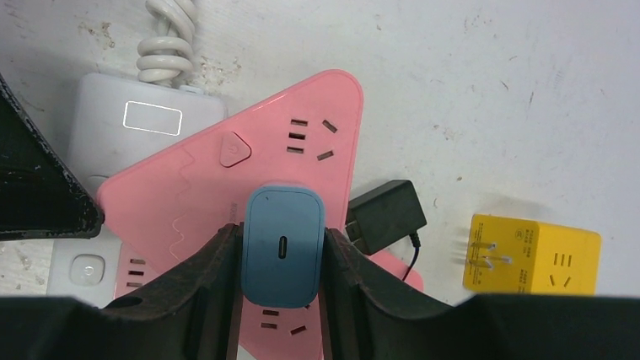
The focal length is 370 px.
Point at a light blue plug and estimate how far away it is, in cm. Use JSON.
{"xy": [282, 239], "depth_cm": 12.7}
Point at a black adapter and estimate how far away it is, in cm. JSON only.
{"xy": [384, 216], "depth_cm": 24.2}
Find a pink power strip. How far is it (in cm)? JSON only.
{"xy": [178, 195], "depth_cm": 16.9}
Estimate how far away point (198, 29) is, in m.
0.23
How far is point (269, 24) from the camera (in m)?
0.24
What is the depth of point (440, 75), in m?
0.28
